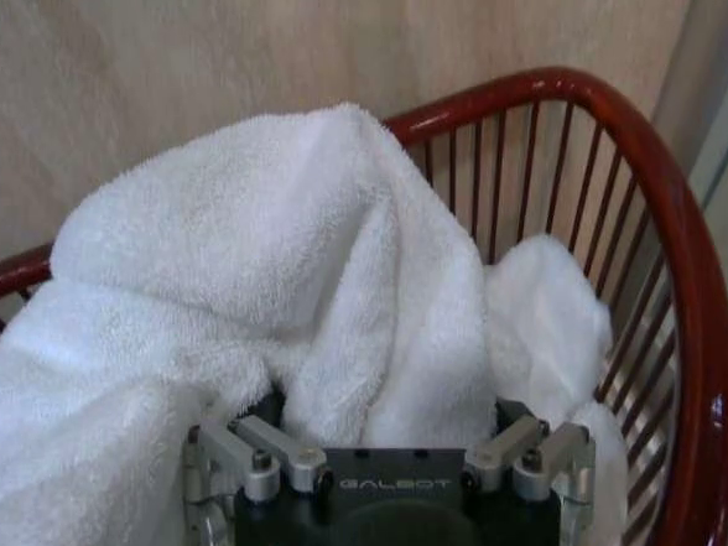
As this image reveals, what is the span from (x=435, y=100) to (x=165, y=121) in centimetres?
16.5

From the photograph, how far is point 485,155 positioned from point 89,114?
24.6 cm

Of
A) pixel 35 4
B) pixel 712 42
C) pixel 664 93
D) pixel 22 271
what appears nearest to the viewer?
pixel 35 4

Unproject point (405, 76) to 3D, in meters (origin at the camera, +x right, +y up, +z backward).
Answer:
(0.026, 0.092, -0.248)

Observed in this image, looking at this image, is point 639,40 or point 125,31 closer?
point 125,31

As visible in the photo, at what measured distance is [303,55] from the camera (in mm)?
228

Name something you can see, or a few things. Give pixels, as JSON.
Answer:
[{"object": "towel", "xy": [271, 277]}]

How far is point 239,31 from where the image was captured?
0.214 m

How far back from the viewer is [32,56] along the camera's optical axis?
7.85 inches

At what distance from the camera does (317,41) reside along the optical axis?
0.741 ft

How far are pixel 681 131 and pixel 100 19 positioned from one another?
38.1 centimetres

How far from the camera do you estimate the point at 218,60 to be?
219 millimetres

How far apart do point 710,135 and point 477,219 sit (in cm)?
16.8

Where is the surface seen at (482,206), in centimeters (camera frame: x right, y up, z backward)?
(9.0, 3.8, -30.4)

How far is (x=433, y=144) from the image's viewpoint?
264mm

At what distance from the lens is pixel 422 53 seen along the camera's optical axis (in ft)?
0.795

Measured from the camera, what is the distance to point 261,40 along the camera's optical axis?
21.9cm

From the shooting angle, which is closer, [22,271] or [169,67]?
[169,67]
